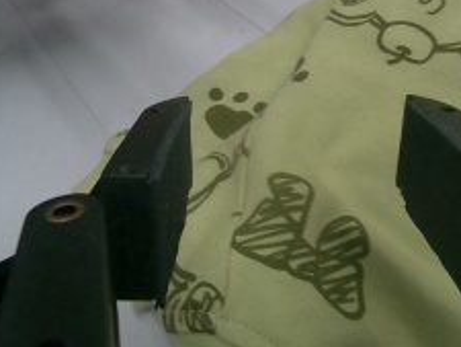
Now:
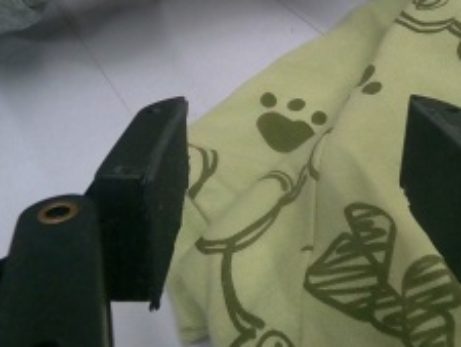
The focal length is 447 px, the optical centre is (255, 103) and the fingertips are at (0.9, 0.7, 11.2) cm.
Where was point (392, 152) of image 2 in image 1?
[314, 131]
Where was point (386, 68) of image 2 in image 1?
[314, 59]
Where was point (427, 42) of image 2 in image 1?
[351, 34]
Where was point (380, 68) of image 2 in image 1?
[309, 59]
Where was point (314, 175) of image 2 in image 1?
[245, 153]
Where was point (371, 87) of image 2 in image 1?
[300, 75]
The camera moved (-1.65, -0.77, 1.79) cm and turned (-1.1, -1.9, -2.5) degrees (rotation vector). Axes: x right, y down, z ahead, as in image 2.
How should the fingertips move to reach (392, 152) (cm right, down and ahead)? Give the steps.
Match in image 1: (314, 131)
Lens distortion: small
Corrected for the turn = (314, 131) rotated by (1.1, 1.9, 2.5) degrees = (328, 125)
Shift in x = 328 − 392 = -64 px
Pixels from centre = 328 − 255 = 73 px
Depth = (focal length × move right − pixels from centre × move ahead) / shift = (447 × (-1.65) − 73 × 1.79) / (-64) = (-737.55 − 130.67) / (-64) = -868.22 / (-64) = 13.6 cm
Right of the camera = (x − centre x) × depth / focal length = (392 − 255) × 13.6 / 447 = 4.2 cm
Down from the camera = (y − centre y) × depth / focal length = (152 − 103) × 13.6 / 447 = 1.5 cm
Offset = (right, down, depth) − fingertips = (4.2, 1.5, 13.6) − (0.9, 0.7, 11.2) = (3.3, 0.8, 2.4) cm
Is that point where the fingertips would close? no
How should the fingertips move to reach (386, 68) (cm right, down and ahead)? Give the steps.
Match in image 1: (314, 59)
Lens distortion: small
Corrected for the turn = (314, 59) rotated by (1.1, 1.9, 2.5) degrees = (331, 53)
Shift in x = 331 − 386 = -55 px
Pixels from centre = 331 − 255 = 76 px
Depth = (focal length × move right − pixels from centre × move ahead) / shift = (447 × (-1.65) − 76 × 1.79) / (-55) = (-737.55 − 136.04) / (-55) = -873.59 / (-55) = 15.9 cm
Right of the camera = (x − centre x) × depth / focal length = (386 − 255) × 15.9 / 447 = 4.7 cm
Down from the camera = (y − centre y) × depth / focal length = (68 − 103) × 15.9 / 447 = -1.2 cm
Offset = (right, down, depth) − fingertips = (4.7, -1.2, 15.9) − (0.9, 0.7, 11.2) = (3.8, -1.9, 4.7) cm
Is that point where the fingertips would close? no
